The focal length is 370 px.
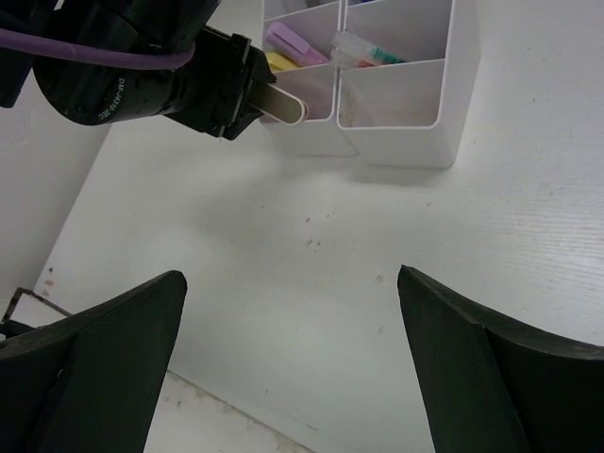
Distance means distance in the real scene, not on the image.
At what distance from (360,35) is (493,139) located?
156mm

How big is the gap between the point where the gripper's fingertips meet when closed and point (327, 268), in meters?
0.229

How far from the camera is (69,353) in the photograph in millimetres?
77

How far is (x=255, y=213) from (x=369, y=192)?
0.478ft

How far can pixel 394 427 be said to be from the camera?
0.293m

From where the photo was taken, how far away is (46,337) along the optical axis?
3.23 inches

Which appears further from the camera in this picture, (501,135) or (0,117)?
(0,117)

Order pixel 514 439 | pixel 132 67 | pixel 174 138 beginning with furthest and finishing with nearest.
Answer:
pixel 174 138, pixel 132 67, pixel 514 439

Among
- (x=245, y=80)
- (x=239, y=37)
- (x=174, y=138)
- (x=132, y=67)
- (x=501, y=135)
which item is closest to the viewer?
(x=132, y=67)

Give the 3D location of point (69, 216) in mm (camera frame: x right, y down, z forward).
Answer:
(-438, -24, 690)

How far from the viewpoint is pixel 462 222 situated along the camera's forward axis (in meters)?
0.324

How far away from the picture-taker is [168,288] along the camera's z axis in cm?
13.2

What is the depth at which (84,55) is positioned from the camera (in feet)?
0.561

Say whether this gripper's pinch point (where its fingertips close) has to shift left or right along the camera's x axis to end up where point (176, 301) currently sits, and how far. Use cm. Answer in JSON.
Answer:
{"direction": "left", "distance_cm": 4.3}

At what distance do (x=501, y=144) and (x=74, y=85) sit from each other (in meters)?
0.327

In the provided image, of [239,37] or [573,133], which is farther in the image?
[573,133]

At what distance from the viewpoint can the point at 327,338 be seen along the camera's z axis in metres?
0.348

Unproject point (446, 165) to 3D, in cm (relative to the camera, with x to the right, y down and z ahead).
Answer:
(13.3, -5.9, 34.4)

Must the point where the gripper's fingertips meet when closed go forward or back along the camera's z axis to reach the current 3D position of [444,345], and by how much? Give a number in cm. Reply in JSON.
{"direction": "back", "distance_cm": 4.8}

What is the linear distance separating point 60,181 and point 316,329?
2.039 feet

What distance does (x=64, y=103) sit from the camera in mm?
195

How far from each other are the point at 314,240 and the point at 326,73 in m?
0.166

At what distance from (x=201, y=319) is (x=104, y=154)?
453 mm

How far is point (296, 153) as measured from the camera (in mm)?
443

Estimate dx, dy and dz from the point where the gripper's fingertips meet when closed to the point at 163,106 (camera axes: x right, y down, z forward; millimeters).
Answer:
(-86, -99, 92)

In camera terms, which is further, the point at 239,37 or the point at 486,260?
the point at 486,260

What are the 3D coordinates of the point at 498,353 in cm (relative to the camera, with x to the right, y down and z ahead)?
(3.8, 2.4, 7.3)
